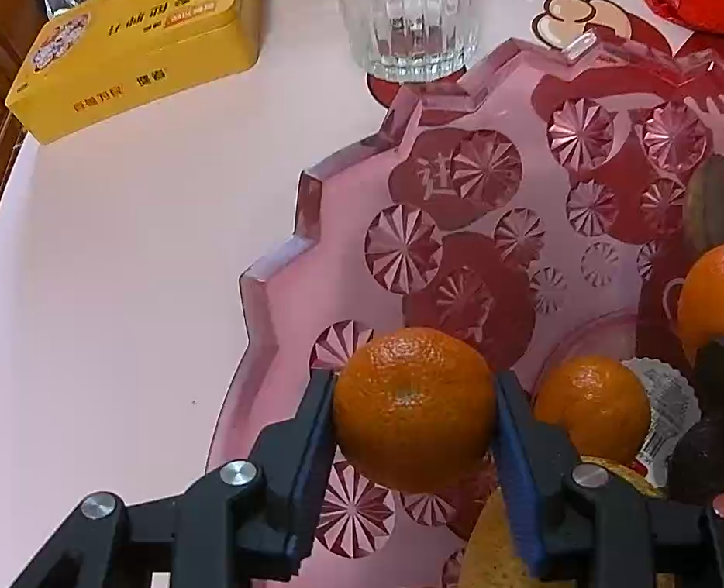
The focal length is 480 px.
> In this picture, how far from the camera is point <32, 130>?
0.27 m.
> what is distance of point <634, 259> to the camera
0.18 m.
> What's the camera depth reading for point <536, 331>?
0.18 m.
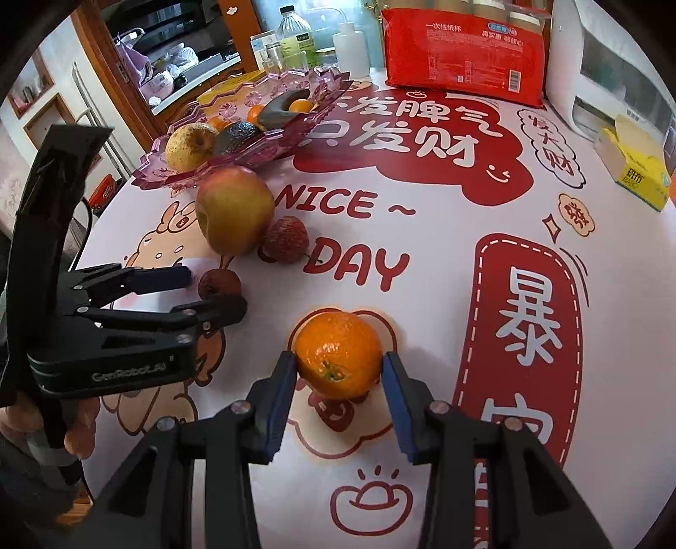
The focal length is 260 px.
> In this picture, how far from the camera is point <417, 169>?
0.22 m.
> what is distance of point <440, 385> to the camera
0.13 m.
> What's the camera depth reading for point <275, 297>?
0.18 m.
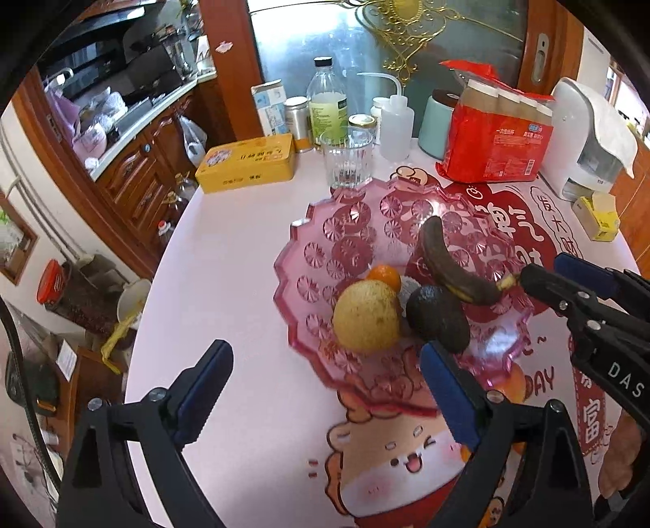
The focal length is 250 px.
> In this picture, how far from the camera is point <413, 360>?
0.24 m.
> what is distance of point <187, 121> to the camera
1.26 m.
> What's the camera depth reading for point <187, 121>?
1.26 m.
